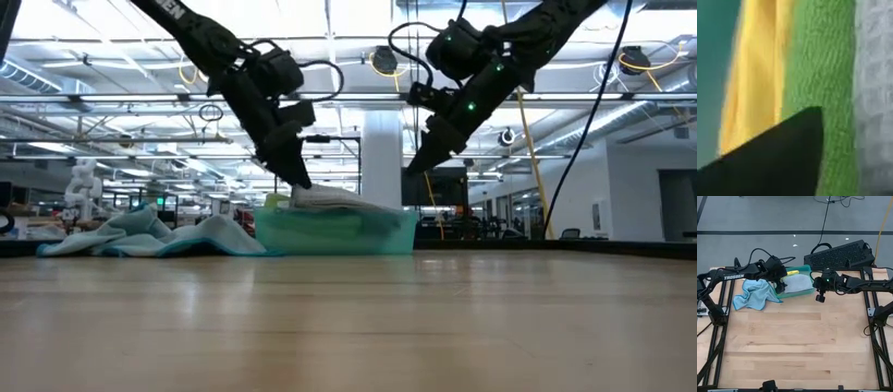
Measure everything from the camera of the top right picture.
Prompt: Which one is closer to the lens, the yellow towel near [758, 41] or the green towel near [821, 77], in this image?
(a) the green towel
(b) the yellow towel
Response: a

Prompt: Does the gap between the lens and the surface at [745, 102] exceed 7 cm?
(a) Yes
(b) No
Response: a

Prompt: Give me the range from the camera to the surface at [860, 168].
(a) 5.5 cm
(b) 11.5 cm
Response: b

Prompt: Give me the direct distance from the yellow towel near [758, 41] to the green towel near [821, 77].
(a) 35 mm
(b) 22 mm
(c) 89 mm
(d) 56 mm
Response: d

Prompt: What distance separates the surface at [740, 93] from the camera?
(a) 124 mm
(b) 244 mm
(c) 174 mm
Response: c

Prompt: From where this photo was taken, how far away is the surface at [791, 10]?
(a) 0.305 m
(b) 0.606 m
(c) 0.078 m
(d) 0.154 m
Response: d

